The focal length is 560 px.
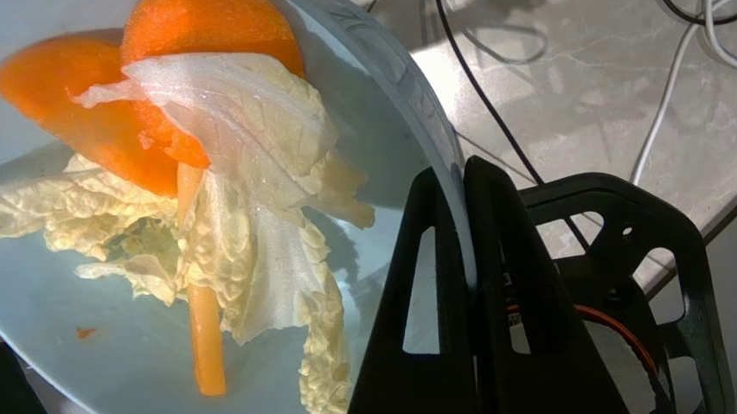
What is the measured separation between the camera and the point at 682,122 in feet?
2.200

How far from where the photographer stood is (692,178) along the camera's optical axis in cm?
70.5

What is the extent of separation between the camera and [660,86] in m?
0.653

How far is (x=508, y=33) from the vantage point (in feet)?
2.093

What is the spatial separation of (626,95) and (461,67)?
209mm

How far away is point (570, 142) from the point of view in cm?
69.4

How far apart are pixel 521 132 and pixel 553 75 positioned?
0.264 ft

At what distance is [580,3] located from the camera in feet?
2.019

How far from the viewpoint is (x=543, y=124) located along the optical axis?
68.6 cm

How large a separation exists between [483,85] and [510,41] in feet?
0.203

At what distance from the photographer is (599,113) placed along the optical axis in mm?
674

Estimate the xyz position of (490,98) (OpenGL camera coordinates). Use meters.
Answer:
(0.151, 0.134, -0.677)

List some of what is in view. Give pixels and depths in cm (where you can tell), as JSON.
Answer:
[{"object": "scraps", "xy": [207, 181]}, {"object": "tiled floor", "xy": [603, 85], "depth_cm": 65.7}, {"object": "dish", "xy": [33, 250]}]

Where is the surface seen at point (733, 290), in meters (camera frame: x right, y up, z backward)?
(0.447, -0.103, -0.644)

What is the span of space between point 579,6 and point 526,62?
3.39 inches
